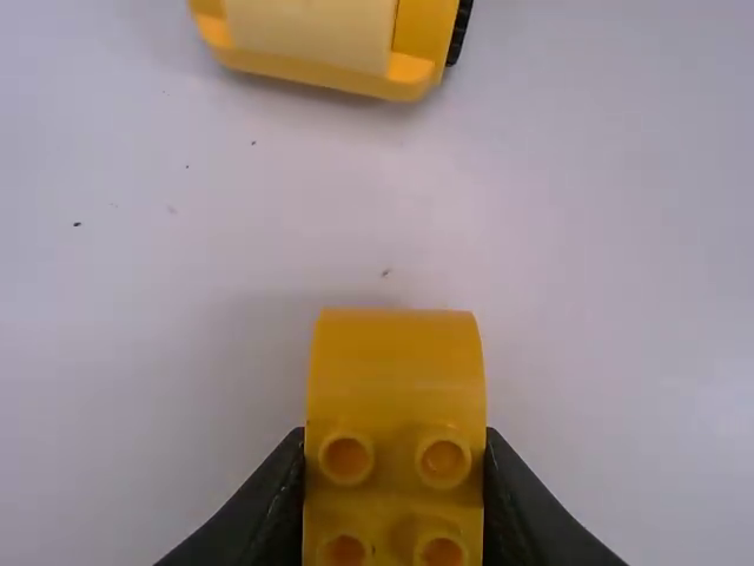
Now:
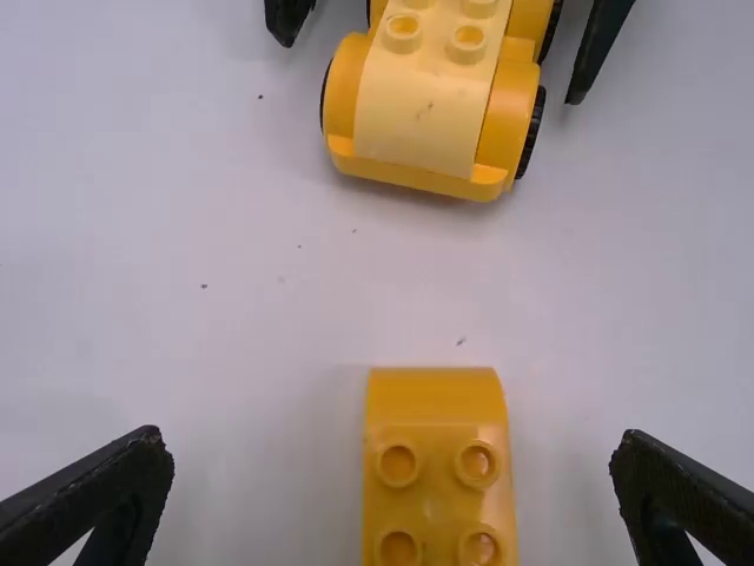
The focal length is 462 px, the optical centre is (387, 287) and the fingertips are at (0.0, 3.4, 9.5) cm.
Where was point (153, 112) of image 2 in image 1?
out of view
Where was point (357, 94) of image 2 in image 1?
out of view
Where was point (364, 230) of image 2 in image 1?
[262, 139]
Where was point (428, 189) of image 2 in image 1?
[335, 86]
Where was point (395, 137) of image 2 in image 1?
[281, 21]
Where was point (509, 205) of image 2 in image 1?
[441, 98]
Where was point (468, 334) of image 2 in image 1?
[396, 262]
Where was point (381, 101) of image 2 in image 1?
out of view
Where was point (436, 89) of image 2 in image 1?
out of view
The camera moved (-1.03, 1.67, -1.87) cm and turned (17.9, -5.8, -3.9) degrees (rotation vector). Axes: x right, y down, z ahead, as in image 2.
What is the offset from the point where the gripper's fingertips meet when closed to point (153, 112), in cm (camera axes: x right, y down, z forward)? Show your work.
In image 1: out of view, so can't triangulate
Estimated depth: about 16.2 cm
Right of the camera = (x - centre x) * depth / focal length = (153 - 387) * 16.2 / 462 = -8.2 cm
Down from the camera = (y - centre y) * depth / focal length = (112 - 287) * 16.2 / 462 = -6.1 cm
From the fingertips = (right, down, depth) - fingertips = (-8.2, -6.1, 16.2) - (0.0, 3.4, 9.5) = (-8.2, -9.5, 6.7) cm
Between the fingers? no
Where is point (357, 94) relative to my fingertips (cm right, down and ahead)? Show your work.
In image 1: out of view, so can't triangulate
Estimated depth: about 12.1 cm
Right of the camera = (x - centre x) * depth / focal length = (357 - 387) * 12.1 / 462 = -0.8 cm
Down from the camera = (y - centre y) * depth / focal length = (94 - 287) * 12.1 / 462 = -5.1 cm
From the fingertips = (right, down, depth) - fingertips = (-0.8, -5.1, 12.1) - (0.0, 3.4, 9.5) = (-0.8, -8.5, 2.6) cm
Between the fingers? no
